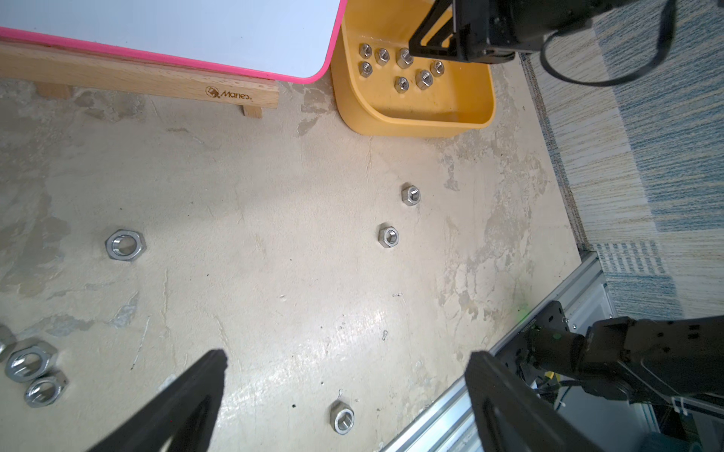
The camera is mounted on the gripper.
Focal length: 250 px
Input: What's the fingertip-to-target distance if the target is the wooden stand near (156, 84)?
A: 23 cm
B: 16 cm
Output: A
